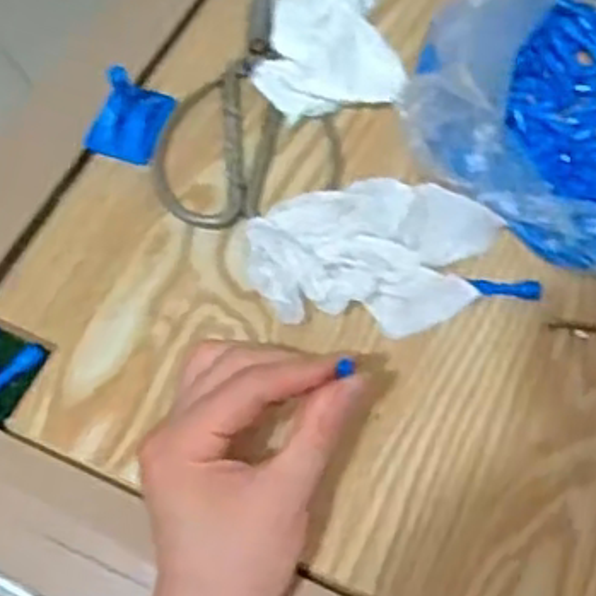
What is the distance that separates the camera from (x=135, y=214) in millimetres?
502

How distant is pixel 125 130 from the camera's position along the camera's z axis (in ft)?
1.687

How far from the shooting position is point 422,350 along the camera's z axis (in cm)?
46.9

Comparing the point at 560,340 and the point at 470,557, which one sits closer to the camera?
the point at 470,557

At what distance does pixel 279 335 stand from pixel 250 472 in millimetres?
111

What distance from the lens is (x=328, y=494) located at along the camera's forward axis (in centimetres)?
43.6

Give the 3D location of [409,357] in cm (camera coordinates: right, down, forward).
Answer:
(5.3, 2.8, 46.7)

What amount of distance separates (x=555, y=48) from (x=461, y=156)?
11.1 cm

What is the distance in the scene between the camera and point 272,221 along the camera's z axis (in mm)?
475

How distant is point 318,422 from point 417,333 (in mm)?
116

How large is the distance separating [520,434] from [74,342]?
0.687ft

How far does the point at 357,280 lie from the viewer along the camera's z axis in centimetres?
45.5

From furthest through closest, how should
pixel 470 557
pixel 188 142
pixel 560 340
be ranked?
pixel 188 142
pixel 560 340
pixel 470 557

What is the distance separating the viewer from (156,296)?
48.1 centimetres

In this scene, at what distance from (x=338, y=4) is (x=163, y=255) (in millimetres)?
173

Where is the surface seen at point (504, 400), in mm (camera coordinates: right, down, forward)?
(95, 47, 454)

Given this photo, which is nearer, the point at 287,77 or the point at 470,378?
the point at 470,378

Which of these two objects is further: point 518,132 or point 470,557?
point 518,132

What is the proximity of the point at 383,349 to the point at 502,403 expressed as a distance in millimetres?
61

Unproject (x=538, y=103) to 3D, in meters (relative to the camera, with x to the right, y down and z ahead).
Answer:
(0.132, -0.107, 0.530)

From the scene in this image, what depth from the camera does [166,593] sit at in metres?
0.377

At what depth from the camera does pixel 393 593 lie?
42.0cm

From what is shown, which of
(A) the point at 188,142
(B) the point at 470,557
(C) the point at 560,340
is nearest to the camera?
(B) the point at 470,557
